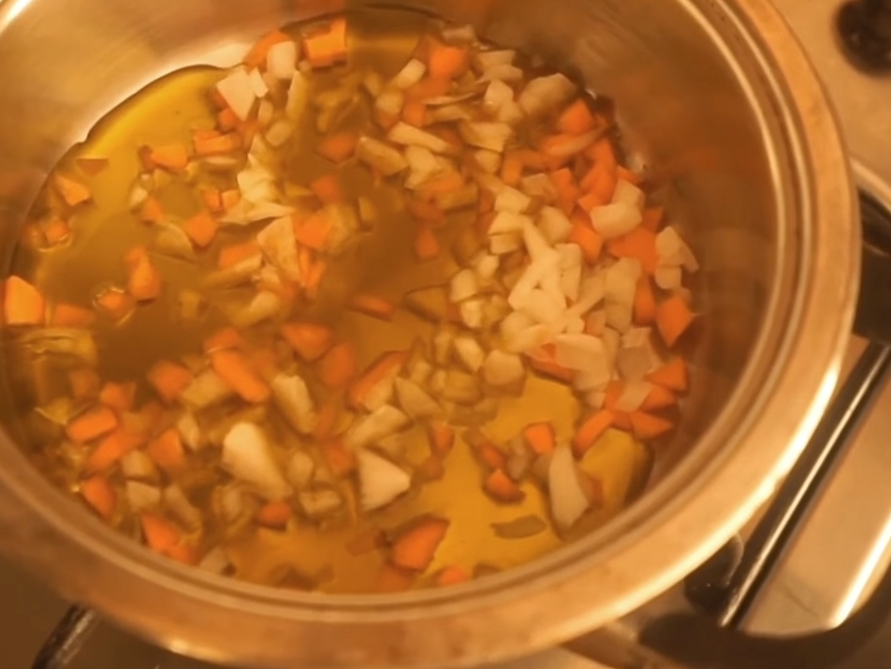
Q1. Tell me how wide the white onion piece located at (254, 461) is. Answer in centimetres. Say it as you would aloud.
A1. One centimetre

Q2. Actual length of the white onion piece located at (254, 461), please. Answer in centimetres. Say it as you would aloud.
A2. Two centimetres

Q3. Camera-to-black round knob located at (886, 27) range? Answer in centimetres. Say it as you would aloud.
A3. Fifty-two centimetres

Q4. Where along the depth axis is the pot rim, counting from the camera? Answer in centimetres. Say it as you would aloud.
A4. Forty centimetres

